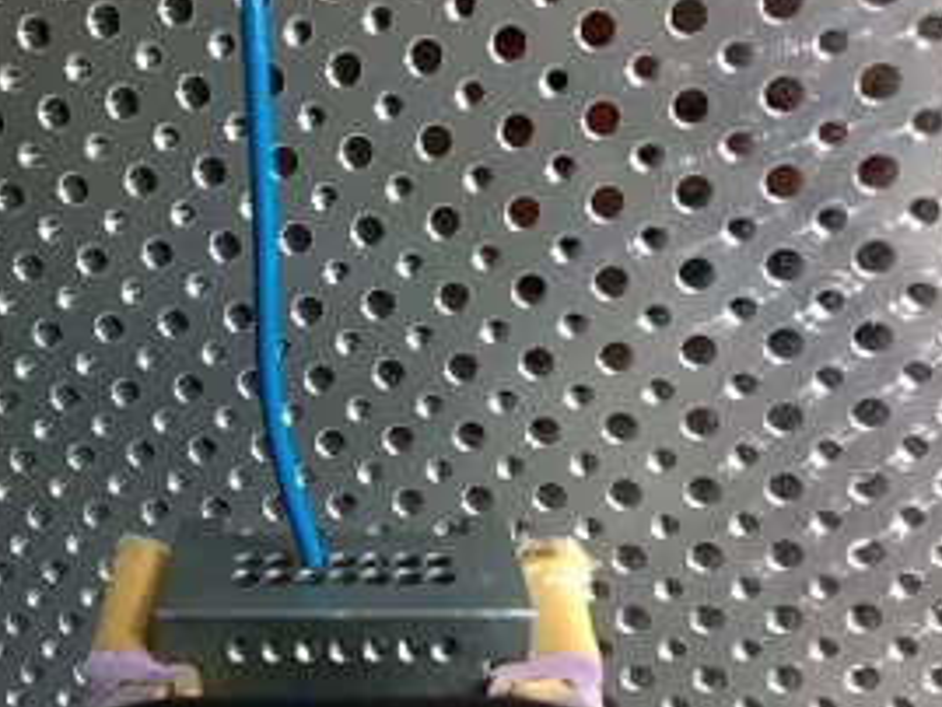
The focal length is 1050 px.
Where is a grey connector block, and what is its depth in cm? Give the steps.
Position in the image: (393, 624)
Edges: (155, 609), (534, 609)
Apparent span = 534 - 155 = 379 px
Physical span ≈ 4.0 cm
Distance from the camera = focal length * physical span / apparent span = 1050 * 4.0 / 379 = 11.1 cm
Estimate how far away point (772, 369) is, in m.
0.27
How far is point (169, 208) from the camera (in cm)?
28.5
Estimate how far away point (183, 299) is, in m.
0.29
